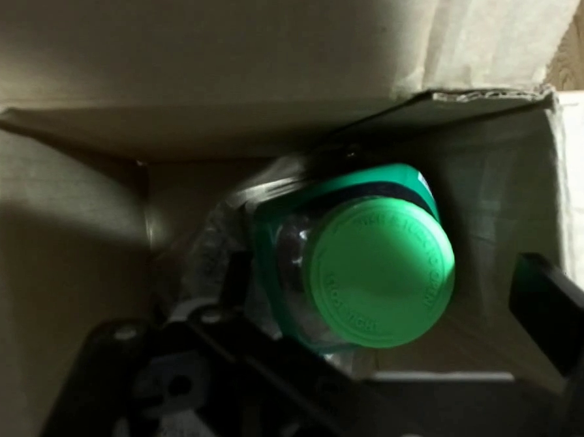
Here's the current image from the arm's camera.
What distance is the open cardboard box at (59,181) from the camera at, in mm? 177mm
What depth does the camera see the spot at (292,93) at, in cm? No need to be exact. 14cm
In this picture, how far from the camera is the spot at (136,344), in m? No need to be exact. 0.10m
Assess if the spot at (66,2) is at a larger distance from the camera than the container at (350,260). no
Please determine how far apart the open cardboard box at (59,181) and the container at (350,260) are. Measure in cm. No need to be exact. 11cm
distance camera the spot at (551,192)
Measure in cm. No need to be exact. 15cm
